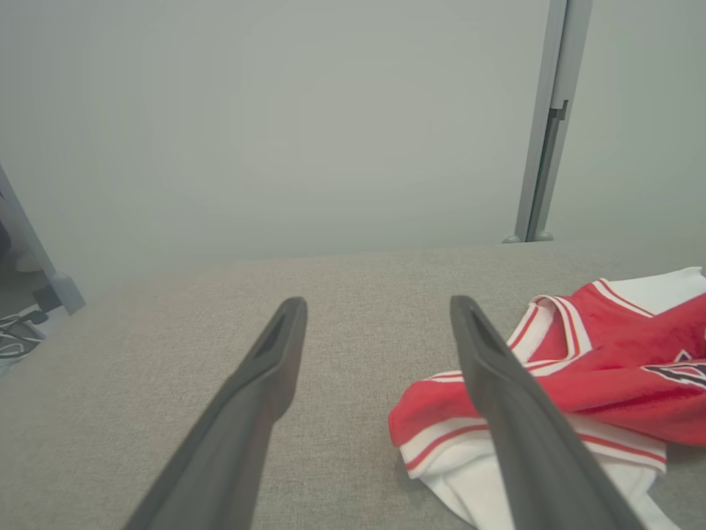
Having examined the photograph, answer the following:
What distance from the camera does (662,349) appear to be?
0.20 meters

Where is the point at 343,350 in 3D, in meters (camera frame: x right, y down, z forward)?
(-0.008, 0.071, 0.296)

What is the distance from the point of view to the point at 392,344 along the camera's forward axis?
0.971 ft

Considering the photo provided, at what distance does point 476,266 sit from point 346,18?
1.499ft

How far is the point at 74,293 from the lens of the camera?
0.82 m

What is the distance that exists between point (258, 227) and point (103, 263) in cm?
34.3

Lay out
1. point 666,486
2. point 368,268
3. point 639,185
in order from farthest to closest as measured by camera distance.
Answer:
1. point 639,185
2. point 368,268
3. point 666,486

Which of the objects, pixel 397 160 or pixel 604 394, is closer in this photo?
pixel 604 394

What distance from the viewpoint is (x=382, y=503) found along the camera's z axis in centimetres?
19.0

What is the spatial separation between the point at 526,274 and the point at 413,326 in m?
0.15

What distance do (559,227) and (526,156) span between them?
19.2cm

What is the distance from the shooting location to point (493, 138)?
2.181ft

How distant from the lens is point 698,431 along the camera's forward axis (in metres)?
0.17

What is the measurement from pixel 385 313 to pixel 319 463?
151mm

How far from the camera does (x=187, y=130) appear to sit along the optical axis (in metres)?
0.66

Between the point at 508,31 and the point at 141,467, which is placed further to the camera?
the point at 508,31

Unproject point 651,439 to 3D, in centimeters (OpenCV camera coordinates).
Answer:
(17.3, 10.2, 18.6)

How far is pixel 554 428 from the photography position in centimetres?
6.1

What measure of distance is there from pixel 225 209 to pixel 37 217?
0.37 meters

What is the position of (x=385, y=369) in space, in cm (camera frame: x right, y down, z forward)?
(2.5, 8.0, 27.2)

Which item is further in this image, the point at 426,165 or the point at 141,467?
the point at 426,165

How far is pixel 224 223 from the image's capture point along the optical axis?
0.75m

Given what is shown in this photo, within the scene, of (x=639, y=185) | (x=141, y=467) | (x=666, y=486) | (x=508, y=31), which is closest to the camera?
(x=666, y=486)
